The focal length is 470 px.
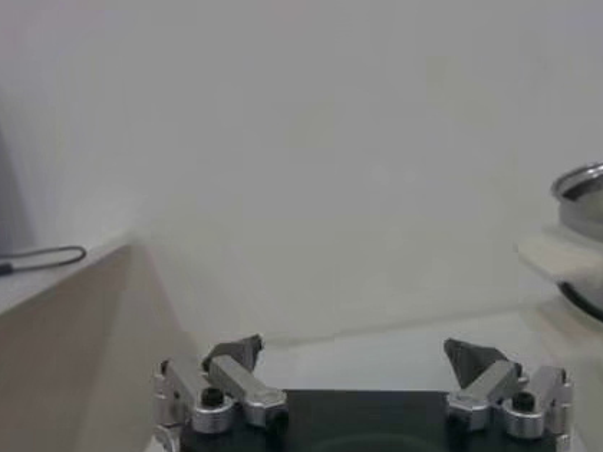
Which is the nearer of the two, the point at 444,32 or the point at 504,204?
the point at 444,32

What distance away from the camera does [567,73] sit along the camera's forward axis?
1.739 ft

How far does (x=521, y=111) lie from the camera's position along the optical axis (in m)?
0.56

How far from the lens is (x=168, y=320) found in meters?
0.70

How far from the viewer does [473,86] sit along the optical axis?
21.99 inches

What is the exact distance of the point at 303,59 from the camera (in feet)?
1.94

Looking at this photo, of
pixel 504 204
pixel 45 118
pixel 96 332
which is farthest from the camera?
pixel 96 332

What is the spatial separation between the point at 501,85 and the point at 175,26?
0.41 meters

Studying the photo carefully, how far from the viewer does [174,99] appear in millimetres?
628

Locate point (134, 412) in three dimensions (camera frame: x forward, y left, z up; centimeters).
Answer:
(74.2, 25.6, -28.7)

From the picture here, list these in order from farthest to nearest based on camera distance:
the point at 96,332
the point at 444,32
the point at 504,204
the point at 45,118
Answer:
the point at 96,332, the point at 45,118, the point at 504,204, the point at 444,32

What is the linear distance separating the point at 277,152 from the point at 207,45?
0.16 meters

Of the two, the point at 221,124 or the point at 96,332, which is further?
the point at 96,332

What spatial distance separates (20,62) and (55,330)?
37.8 centimetres

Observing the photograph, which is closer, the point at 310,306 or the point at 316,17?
the point at 316,17

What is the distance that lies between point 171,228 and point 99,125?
0.541 ft

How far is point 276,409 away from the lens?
14.9 centimetres

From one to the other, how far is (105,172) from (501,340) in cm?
56.1

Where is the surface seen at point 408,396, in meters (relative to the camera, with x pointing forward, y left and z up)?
(0.162, -0.038, -0.060)

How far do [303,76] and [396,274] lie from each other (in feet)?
0.94

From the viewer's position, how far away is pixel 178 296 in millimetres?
690

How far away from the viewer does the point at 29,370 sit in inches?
29.27

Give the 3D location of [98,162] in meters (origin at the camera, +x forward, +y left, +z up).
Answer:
(0.661, 0.274, 0.085)
